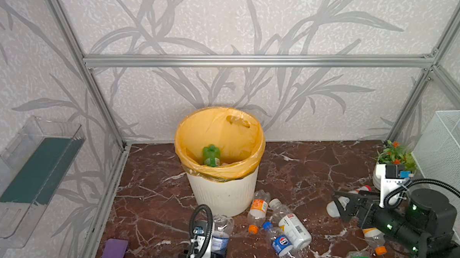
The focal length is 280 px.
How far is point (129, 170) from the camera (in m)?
1.141
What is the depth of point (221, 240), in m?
0.663
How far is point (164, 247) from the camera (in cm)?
92.8
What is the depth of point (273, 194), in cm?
106.2
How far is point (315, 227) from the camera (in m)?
0.973
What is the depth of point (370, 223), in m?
0.595
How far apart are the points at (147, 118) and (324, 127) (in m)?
0.755
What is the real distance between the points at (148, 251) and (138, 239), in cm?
6.1
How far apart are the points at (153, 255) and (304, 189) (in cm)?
58.5
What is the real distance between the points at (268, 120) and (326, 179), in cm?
34.4
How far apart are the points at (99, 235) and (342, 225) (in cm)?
84.2
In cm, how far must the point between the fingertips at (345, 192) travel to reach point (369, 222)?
10.5
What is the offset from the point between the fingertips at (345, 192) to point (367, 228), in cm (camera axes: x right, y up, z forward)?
1.9, -7.0, -7.7
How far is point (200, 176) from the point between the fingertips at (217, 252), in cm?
21.8
